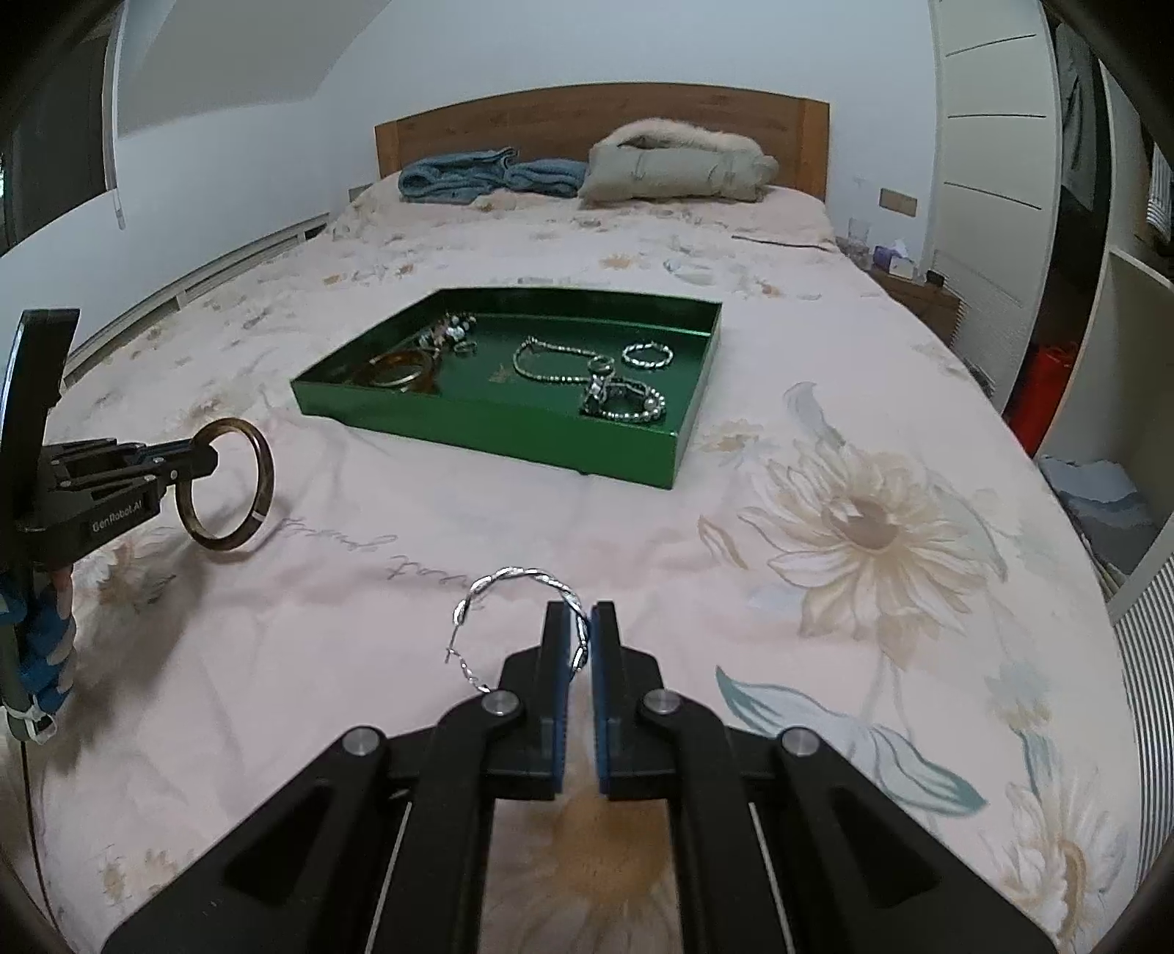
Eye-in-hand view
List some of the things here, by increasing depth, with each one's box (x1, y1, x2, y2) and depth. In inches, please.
green tray: [292, 288, 721, 489], 9.4 in
green pillow: [578, 145, 779, 203], 39.2 in
wooden nightstand: [869, 266, 961, 345], 40.4 in
blue folded cloth: [398, 148, 587, 205], 47.5 in

